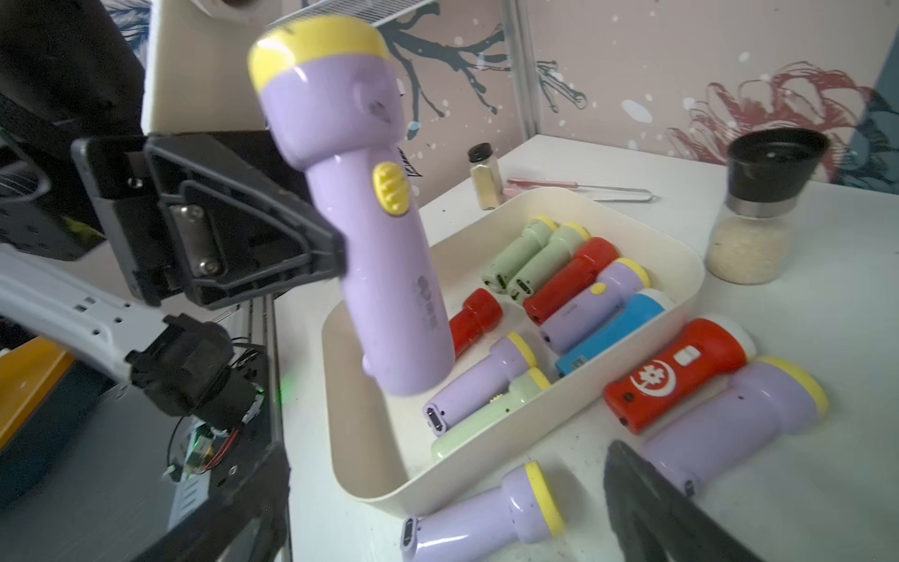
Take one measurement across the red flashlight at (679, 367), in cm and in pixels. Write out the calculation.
Real span ~ 11.9 cm
Edges: (612, 411), (741, 327)
Span in the image = sqrt((741 - 612)**2 + (411 - 327)**2) = 154 px
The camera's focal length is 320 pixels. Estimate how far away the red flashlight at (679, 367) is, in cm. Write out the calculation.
Distance = focal length * real span / span in the image = 320 * 11.9 / 154 = 24.7 cm
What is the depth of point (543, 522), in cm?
21.1
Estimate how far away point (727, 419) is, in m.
0.221
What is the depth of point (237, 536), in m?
0.074
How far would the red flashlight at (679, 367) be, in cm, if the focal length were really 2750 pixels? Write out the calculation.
Distance = focal length * real span / span in the image = 2750 * 11.9 / 154 = 212.5 cm
